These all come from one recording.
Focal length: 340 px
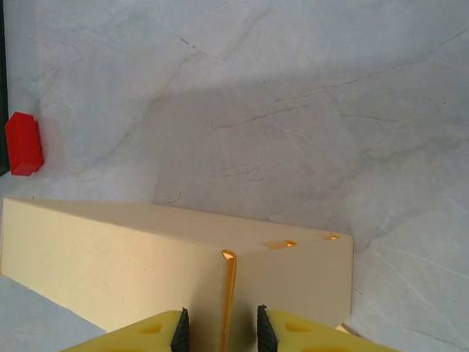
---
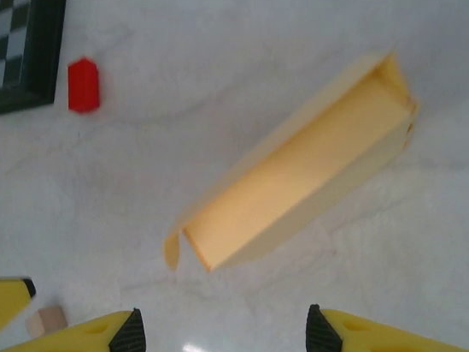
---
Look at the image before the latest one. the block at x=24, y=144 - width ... 1.4 in
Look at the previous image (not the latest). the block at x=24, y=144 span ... 2.8 in
